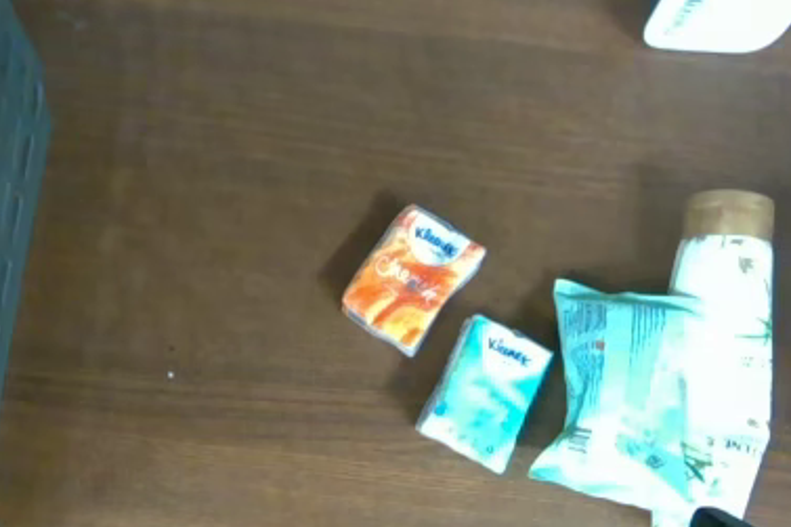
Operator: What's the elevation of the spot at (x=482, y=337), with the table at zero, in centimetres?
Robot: ~3.0 cm
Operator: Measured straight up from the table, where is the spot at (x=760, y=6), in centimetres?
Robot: ~4.6 cm
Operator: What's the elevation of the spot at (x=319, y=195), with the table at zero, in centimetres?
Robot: ~0.0 cm
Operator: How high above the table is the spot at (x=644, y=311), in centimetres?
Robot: ~4.0 cm
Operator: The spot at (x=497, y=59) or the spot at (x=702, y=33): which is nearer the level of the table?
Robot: the spot at (x=497, y=59)
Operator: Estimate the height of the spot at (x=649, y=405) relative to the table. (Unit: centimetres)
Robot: ~4.3 cm
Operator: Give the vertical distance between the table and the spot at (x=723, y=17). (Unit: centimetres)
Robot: ~3.5 cm
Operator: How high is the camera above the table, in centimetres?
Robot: ~40.8 cm
